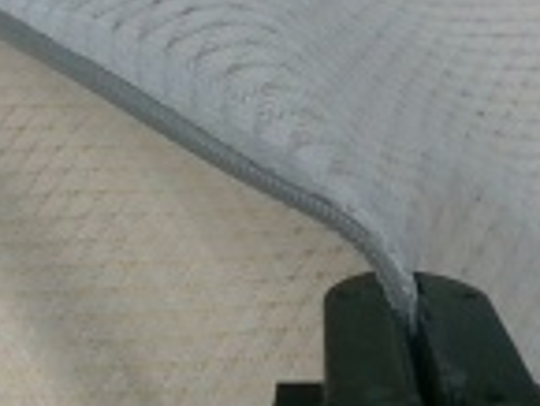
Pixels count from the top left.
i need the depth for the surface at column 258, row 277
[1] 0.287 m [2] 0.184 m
[2]

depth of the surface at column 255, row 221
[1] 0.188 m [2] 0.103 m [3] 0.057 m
[1]

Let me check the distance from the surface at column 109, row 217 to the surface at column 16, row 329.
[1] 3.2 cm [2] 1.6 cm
[1]

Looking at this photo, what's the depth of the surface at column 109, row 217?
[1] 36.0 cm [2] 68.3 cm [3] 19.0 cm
[3]

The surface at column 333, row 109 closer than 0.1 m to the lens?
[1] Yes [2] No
[2]

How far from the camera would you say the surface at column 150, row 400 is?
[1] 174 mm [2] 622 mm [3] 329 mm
[1]

